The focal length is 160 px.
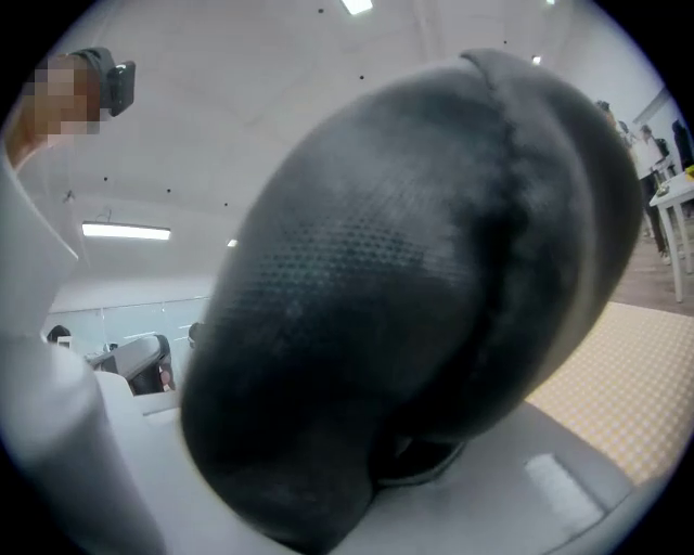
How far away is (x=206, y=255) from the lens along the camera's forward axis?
2997 millimetres

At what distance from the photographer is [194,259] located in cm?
265.7

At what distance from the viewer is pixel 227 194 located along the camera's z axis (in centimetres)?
222.9

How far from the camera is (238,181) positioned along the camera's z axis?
2.132m

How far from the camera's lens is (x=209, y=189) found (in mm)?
1944

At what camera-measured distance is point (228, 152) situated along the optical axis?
1614 millimetres

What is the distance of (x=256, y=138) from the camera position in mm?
1645
